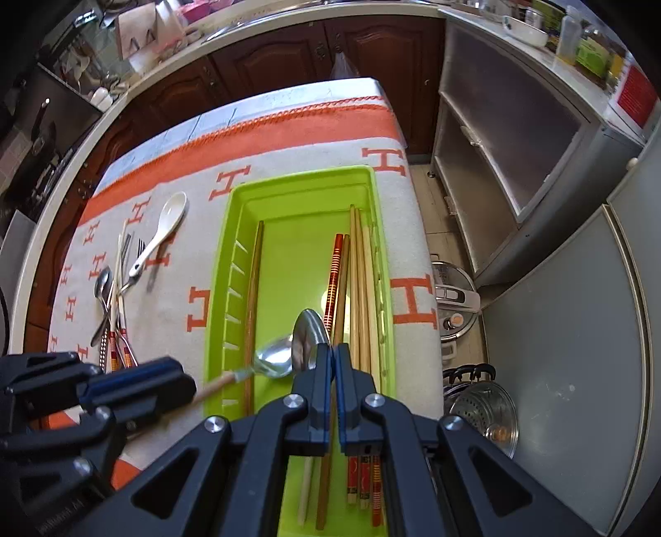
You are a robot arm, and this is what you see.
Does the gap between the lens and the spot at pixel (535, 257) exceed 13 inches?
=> yes
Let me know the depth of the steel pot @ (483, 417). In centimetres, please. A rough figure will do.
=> around 50 centimetres
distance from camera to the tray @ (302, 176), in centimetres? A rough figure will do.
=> around 19 centimetres
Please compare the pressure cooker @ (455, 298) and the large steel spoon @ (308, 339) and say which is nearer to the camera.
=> the large steel spoon
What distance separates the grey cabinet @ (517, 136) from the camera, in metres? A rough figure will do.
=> around 0.35 metres
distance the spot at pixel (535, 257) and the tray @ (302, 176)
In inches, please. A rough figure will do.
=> around 23 inches
